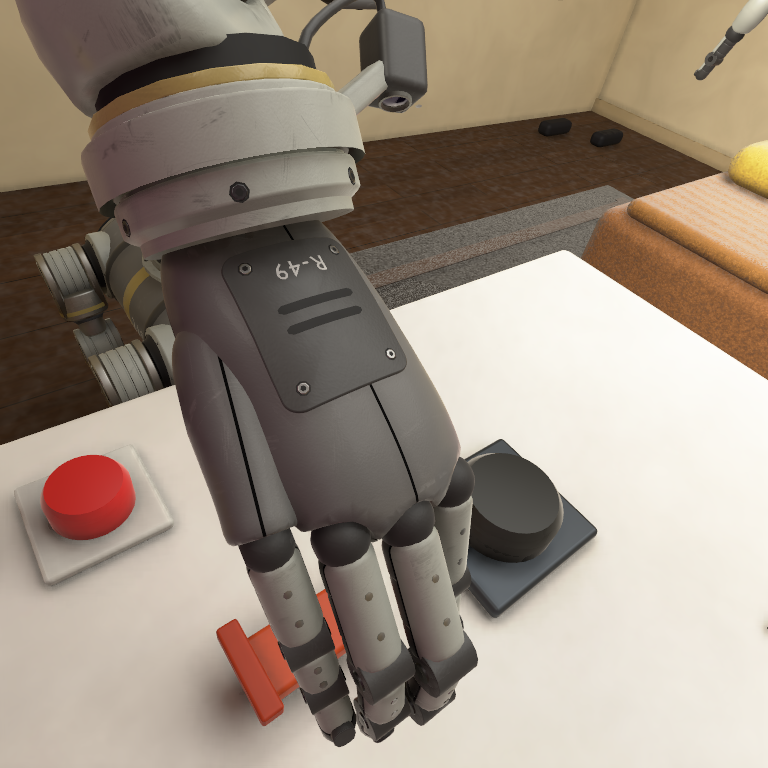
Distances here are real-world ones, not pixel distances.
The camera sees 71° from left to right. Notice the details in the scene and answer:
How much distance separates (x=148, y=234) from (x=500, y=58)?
375.9cm

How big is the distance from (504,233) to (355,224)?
0.69 metres

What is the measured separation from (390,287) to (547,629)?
171.1 cm

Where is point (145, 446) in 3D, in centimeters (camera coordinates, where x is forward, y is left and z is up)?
(46.5, 20.7, -5.4)

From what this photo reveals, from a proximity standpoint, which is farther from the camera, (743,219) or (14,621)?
(743,219)

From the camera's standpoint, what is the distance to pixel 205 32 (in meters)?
0.10

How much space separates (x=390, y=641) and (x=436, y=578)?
0.02m

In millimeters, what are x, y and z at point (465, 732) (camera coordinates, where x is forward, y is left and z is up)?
(348, -53, -226)

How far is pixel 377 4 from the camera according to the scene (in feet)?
0.58

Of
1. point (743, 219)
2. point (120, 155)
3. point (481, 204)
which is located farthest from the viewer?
point (481, 204)

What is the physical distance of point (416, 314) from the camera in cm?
65.8

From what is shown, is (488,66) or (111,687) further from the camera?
(488,66)

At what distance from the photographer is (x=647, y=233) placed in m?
1.60

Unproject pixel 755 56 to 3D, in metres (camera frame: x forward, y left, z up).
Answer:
(3.257, -2.254, 1.987)

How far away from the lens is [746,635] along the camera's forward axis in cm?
42.4

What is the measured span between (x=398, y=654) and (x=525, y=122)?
4.14 metres

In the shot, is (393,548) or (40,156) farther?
(40,156)

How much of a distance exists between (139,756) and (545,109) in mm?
4300

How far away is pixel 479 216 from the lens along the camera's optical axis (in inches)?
101.85

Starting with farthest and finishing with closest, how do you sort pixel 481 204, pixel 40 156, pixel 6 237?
pixel 481 204, pixel 40 156, pixel 6 237

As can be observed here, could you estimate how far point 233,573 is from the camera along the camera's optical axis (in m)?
0.40

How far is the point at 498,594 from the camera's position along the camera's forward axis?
15.86 inches

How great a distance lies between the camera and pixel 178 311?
0.409 feet
